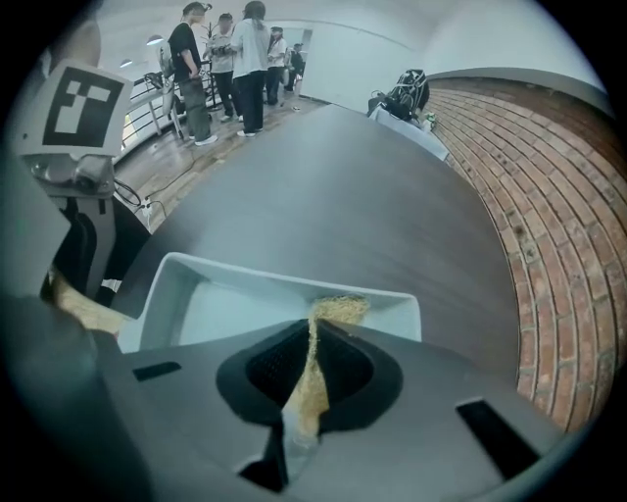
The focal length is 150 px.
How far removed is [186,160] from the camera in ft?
3.975

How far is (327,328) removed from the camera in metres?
0.092

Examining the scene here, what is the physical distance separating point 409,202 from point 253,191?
0.254m

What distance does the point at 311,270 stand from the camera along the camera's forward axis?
0.457 ft

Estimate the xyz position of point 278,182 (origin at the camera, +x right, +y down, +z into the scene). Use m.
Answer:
(-0.044, -0.086, 0.185)

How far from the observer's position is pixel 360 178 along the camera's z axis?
22.6 centimetres

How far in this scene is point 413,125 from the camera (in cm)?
72.6

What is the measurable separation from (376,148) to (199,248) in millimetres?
412

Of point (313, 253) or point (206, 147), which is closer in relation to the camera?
point (313, 253)

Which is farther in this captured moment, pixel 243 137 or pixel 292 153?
pixel 243 137

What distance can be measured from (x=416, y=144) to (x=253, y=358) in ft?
2.519

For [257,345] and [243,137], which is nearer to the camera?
[257,345]

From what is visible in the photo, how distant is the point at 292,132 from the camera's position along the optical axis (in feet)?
0.866

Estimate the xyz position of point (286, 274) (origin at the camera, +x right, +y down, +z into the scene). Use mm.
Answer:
(-23, 24, 133)

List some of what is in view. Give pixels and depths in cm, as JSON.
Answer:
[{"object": "sponge", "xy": [338, 312], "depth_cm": 11.7}, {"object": "pan", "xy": [226, 308], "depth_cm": 10.9}]

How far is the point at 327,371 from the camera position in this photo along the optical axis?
0.294 feet

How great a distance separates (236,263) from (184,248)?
0.060m

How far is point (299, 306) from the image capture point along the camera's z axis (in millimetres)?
122
